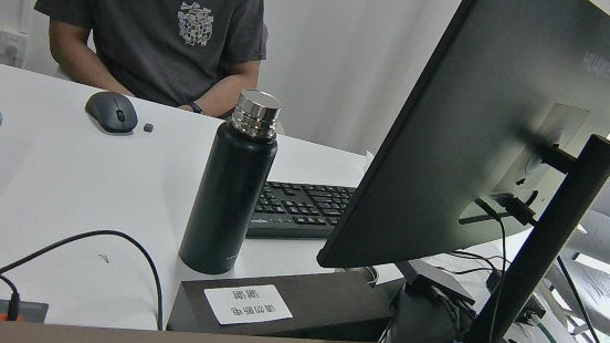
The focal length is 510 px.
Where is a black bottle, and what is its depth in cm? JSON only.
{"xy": [244, 147], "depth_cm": 55.3}
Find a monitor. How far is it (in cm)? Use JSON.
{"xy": [532, 68], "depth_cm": 47.4}
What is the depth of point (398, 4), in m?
1.932
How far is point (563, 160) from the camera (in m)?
0.593
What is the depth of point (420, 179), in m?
0.485
